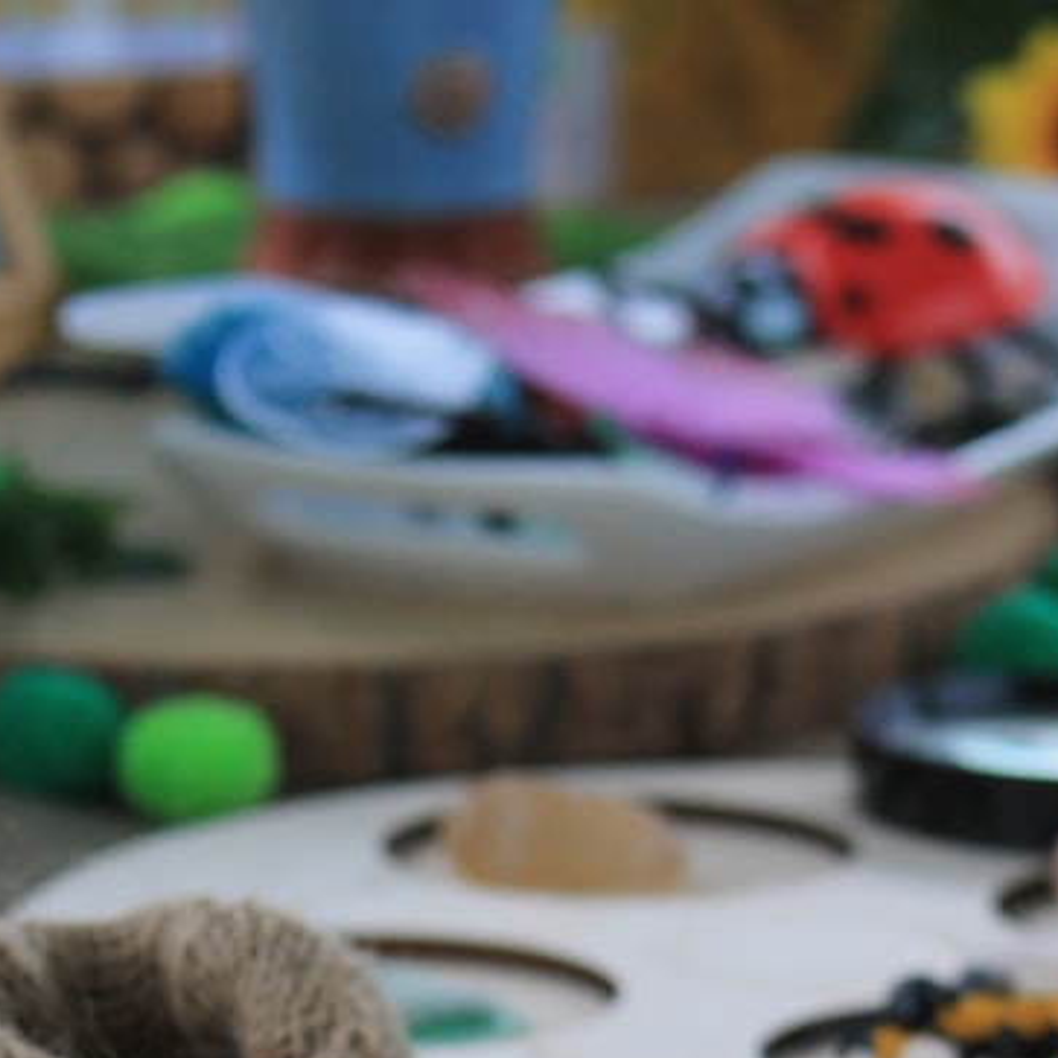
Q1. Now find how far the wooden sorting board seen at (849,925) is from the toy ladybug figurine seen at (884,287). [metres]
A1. 0.324 meters

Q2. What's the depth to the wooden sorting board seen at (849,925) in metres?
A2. 1.106 meters

